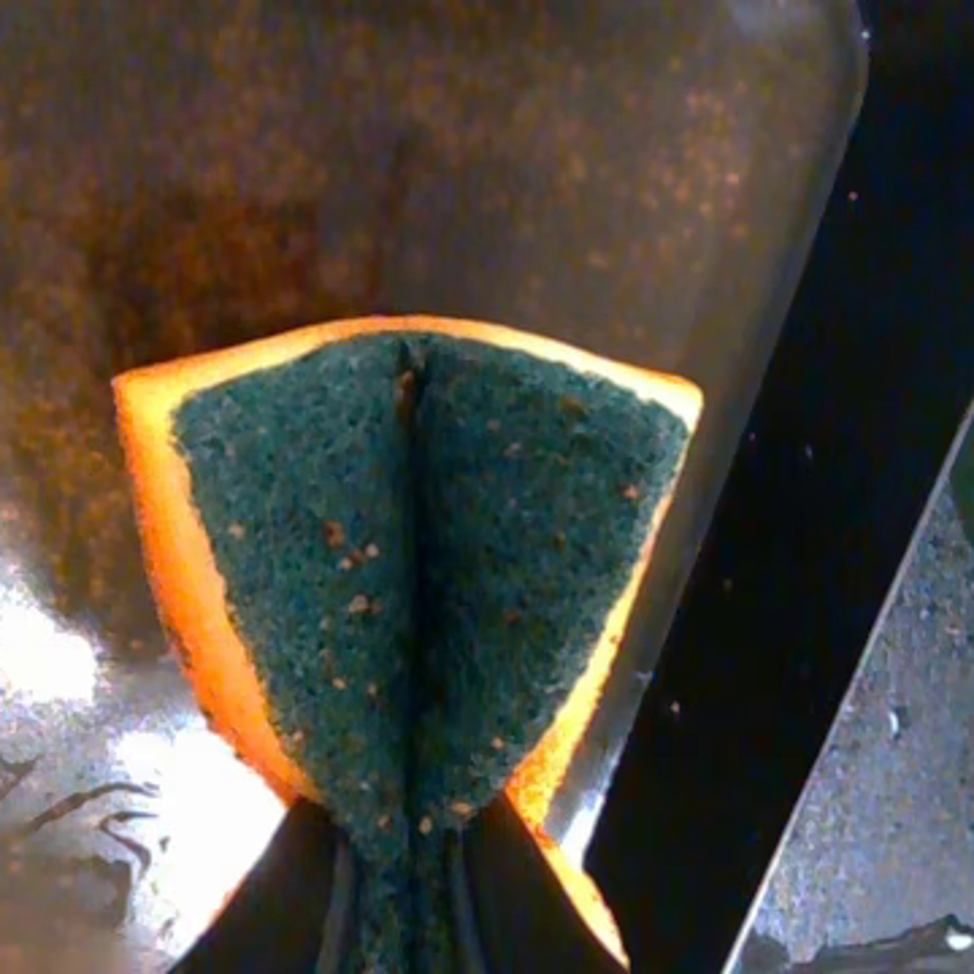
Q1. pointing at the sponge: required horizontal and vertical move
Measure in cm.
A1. left by 0.1 centimetres / up by 2.5 centimetres

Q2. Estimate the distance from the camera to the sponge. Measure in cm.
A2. 8.1 centimetres

